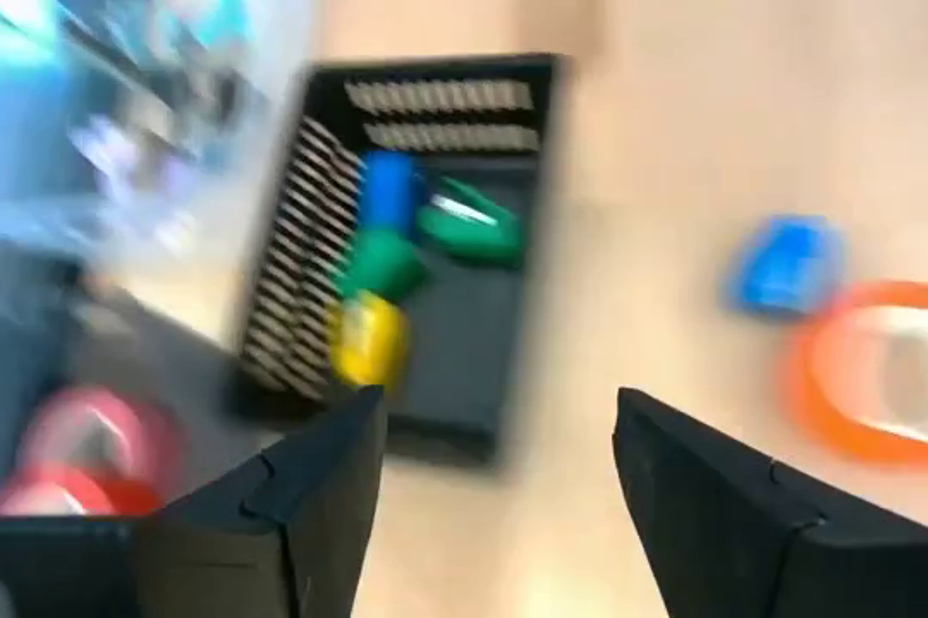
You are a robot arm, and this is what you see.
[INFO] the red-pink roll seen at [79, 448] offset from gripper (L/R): left 6.9 in
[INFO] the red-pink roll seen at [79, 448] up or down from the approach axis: down
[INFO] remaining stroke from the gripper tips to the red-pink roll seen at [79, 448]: 4.6 in
